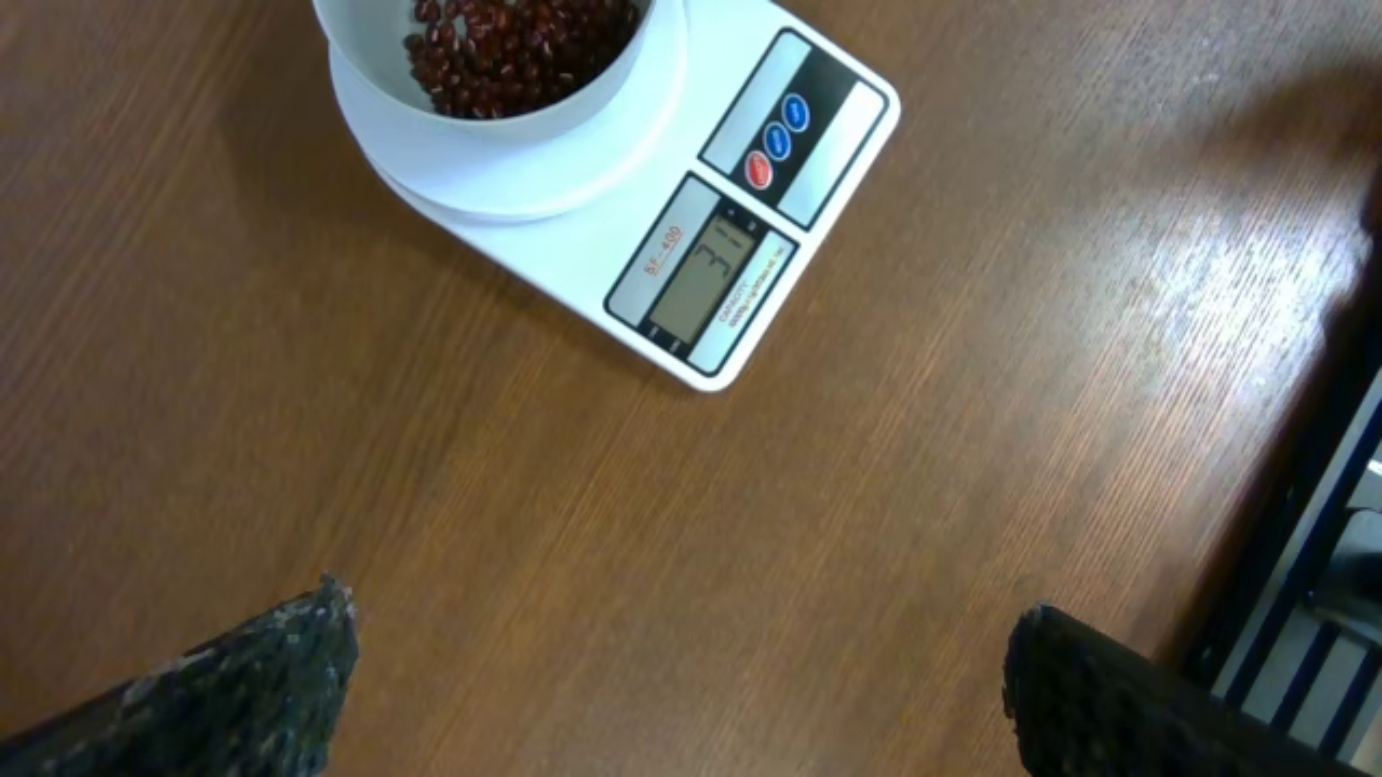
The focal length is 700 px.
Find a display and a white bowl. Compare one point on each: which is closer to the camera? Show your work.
Display: at (717, 257), depth ≈ 29.1 cm
White bowl: at (376, 35), depth ≈ 26.0 cm
Compare the depths: 26.0 < 29.1
Closer: white bowl
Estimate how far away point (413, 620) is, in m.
0.30
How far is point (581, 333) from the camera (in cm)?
30.9
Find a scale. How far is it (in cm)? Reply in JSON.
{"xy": [659, 214], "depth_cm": 28.9}
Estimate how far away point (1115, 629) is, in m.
0.30
